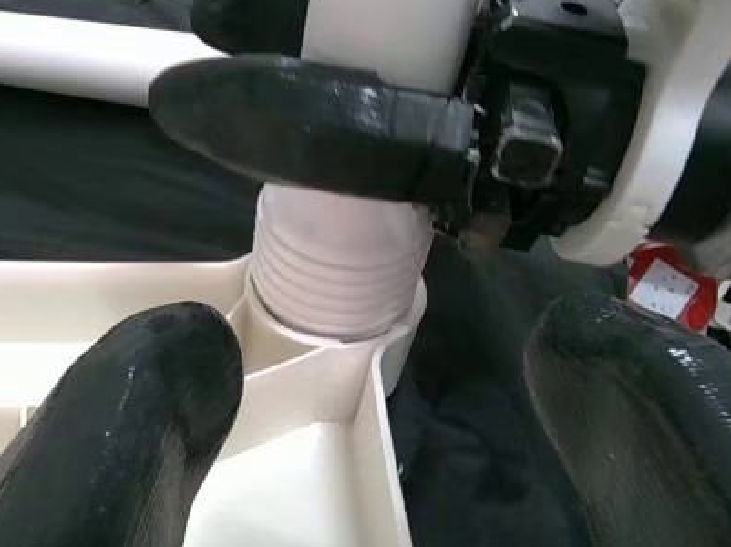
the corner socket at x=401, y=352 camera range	20.4 cm
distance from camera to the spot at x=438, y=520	18.8 cm
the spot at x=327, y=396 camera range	19.3 cm
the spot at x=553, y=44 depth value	14.6 cm
